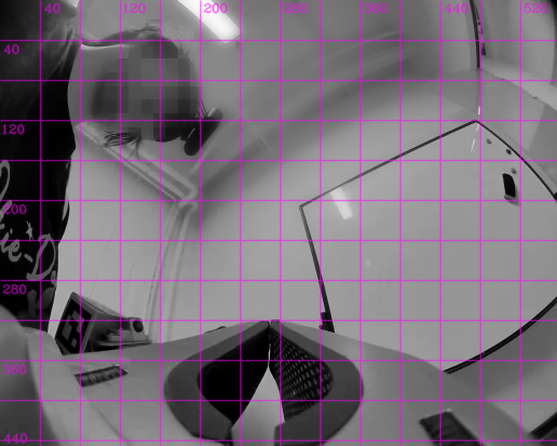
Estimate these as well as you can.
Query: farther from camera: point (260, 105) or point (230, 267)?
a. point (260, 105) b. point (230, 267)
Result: a
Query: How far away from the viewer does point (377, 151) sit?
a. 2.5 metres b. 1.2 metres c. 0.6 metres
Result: b
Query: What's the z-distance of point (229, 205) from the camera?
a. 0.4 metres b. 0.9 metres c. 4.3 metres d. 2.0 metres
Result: d
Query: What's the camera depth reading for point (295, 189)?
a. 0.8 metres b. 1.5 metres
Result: b
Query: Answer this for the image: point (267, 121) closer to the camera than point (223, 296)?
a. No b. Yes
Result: a
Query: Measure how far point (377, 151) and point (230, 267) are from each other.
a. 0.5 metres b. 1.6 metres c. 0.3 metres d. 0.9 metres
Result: b
